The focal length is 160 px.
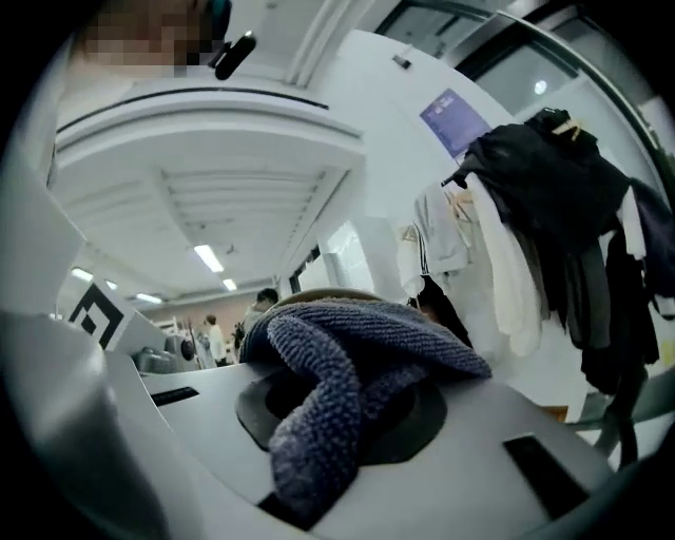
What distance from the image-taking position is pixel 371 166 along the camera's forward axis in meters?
1.274

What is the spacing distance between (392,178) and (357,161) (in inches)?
19.54

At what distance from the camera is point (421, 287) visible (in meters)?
0.795

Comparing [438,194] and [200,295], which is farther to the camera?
[200,295]

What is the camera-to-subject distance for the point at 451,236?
587 millimetres

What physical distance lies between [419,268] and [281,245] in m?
2.982

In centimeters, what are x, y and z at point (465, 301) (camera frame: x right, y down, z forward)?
(72.7, 20.0, 81.3)

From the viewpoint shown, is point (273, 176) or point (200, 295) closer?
point (273, 176)

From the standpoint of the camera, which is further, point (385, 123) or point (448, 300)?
point (385, 123)

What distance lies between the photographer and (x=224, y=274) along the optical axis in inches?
133.50

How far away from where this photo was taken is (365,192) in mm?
1399

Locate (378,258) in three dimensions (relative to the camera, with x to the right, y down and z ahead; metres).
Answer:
(0.226, -0.061, 1.061)

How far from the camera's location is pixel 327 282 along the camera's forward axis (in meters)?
1.336

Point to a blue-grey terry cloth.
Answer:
(359, 358)

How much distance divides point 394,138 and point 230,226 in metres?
2.372

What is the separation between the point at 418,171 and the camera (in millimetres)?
931

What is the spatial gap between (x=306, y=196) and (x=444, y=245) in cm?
194.9

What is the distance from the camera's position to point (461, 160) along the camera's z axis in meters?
0.684
